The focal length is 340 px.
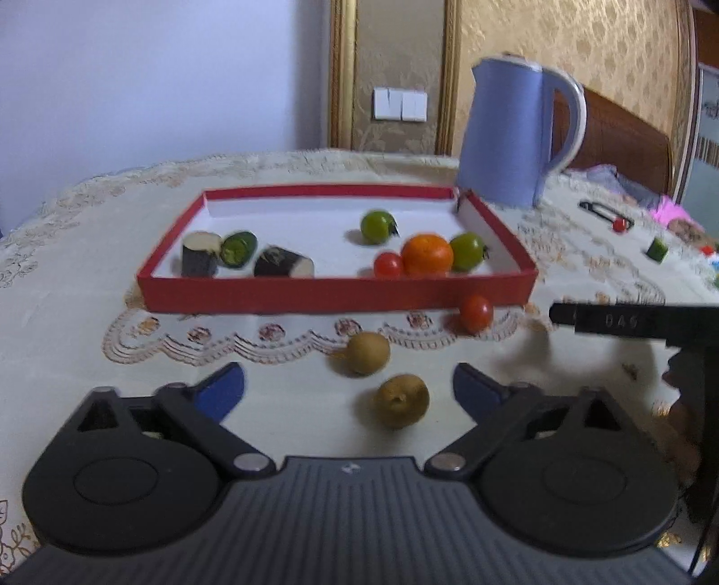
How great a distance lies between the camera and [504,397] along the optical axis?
9.3cm

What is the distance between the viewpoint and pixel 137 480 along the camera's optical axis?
0.047m

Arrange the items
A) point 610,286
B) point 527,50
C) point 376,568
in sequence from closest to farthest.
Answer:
point 376,568
point 610,286
point 527,50

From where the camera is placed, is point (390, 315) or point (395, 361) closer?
point (395, 361)

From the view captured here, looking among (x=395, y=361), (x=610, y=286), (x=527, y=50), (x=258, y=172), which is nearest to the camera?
(x=395, y=361)

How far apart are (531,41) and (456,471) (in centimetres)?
144.9

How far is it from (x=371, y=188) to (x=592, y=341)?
285 millimetres

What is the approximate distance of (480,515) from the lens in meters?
0.044

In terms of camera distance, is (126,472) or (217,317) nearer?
(126,472)

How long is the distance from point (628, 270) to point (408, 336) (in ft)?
1.116

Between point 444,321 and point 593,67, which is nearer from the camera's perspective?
point 444,321

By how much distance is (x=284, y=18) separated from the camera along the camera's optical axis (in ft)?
2.354

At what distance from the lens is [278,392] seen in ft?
0.598

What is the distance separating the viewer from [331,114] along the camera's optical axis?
0.835 meters

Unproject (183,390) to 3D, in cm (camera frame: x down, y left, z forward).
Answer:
(3.4, 5.5, 9.6)

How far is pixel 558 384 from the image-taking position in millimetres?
186

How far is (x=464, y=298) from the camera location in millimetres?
242

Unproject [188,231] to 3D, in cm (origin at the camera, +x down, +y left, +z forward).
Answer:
(-5.4, 16.6, 31.0)

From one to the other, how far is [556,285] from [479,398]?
0.782ft

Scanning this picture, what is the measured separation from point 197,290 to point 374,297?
0.412ft

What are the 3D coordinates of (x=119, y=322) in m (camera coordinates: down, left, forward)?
(0.030, 0.182, 0.217)

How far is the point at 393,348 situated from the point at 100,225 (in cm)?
42.7

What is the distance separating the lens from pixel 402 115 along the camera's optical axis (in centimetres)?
89.9
